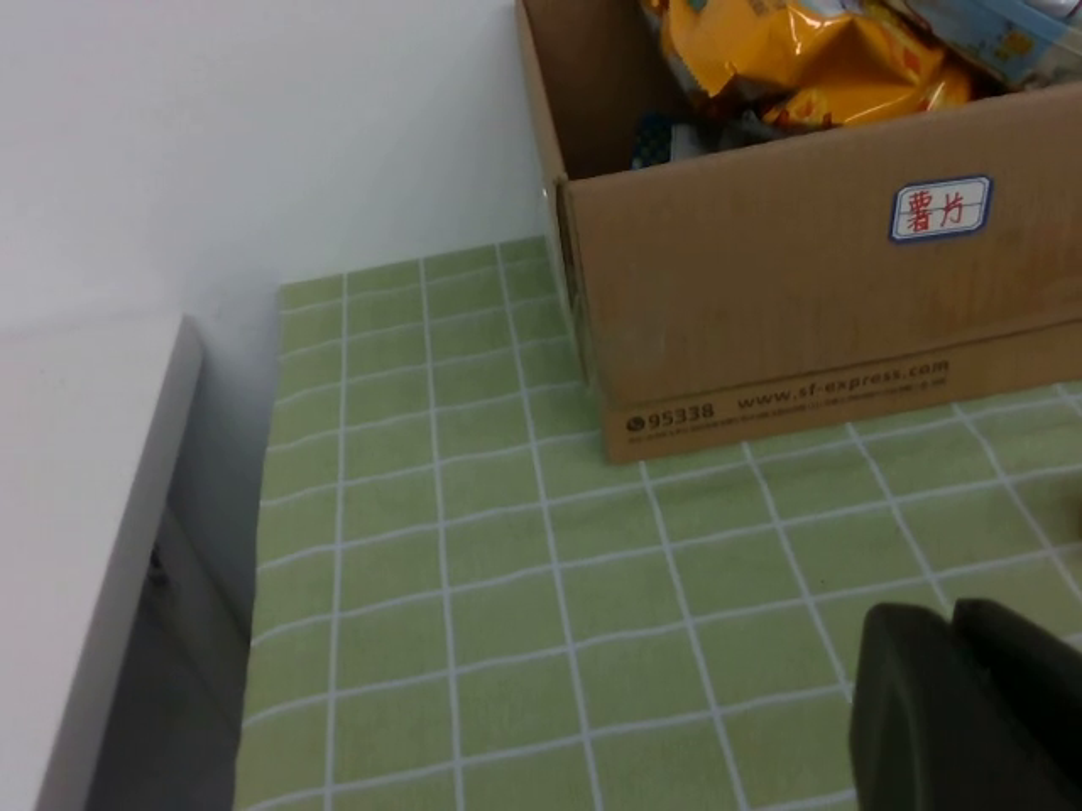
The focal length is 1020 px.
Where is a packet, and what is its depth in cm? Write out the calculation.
Pixel: (839, 59)
Edges: (675, 64), (961, 64)
Apparent size = 961 - 675 = 286 px
Physical size ~ 12.7 cm
Depth = focal length * physical size / apparent size = 1020 * 12.7 / 286 = 45.3 cm
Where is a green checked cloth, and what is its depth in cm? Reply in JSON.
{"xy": [509, 624], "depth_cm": 43.7}
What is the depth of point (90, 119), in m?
0.587
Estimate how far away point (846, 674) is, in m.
0.395
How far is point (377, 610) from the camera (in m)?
0.455
